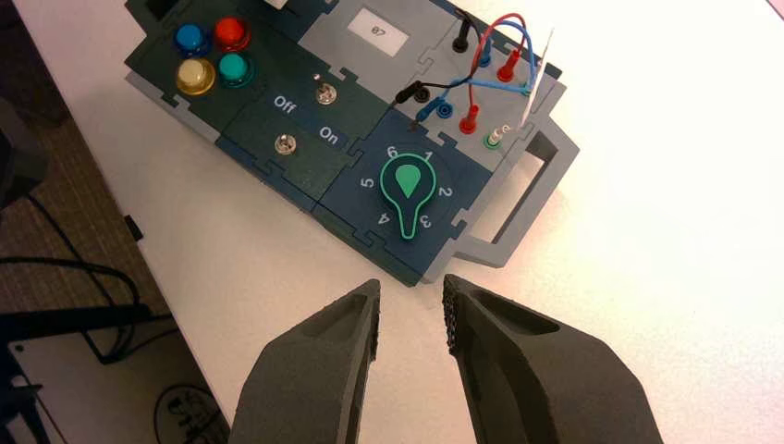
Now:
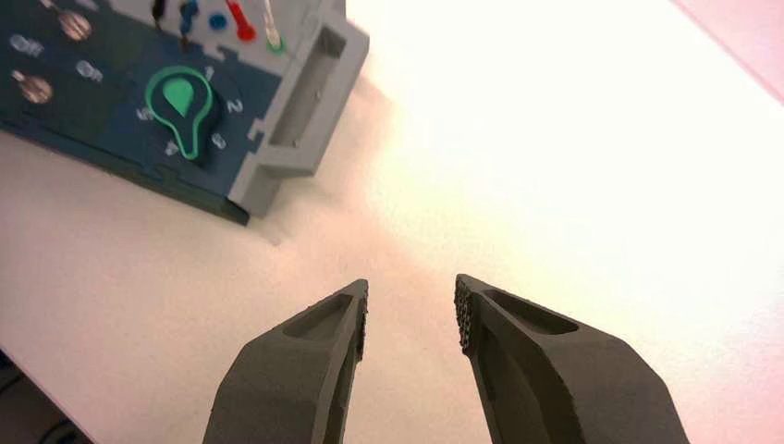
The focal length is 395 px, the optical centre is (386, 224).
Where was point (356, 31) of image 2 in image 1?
[568, 143]
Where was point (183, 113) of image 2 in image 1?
[408, 195]
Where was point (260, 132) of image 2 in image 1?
[463, 221]
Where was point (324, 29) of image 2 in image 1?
[539, 134]
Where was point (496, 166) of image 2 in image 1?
[655, 283]
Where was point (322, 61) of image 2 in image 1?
[528, 162]
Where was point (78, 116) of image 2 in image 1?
[311, 172]
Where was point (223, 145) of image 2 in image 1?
[428, 225]
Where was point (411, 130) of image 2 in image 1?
[577, 229]
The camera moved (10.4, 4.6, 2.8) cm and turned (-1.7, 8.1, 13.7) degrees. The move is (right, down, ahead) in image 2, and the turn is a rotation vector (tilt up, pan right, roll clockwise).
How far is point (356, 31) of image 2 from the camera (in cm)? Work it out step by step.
Same point in image 1: (568, 143)
Lens distortion: small
With the camera's turn undone = (568, 143) rotated by (1.7, -8.1, -13.7) degrees = (481, 102)
Parallax in x = 481 - 356 = 125 px
Pixels from centre = 481 - 386 = 95 px
Depth = (focal length * move right - pixels from centre * move ahead) / parallax = (395 * 10.4 - 95 * 2.8) / 125 = (4108 - 266) / 125 = 3842 / 125 = 30.7 cm
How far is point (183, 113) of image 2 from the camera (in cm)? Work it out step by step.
Same point in image 1: (408, 195)
Lens distortion: small
With the camera's turn undone = (408, 195) rotated by (1.7, -8.1, -13.7) degrees = (344, 185)
Parallax in x = 344 - 183 = 161 px
Pixels from centre = 344 - 386 = -42 px
Depth = (focal length * move right - pixels from centre * move ahead) / parallax = (395 * 10.4 - (-42) * 2.8) / 161 = (4108 - (-117.6)) / 161 = 4225.6 / 161 = 26.2 cm
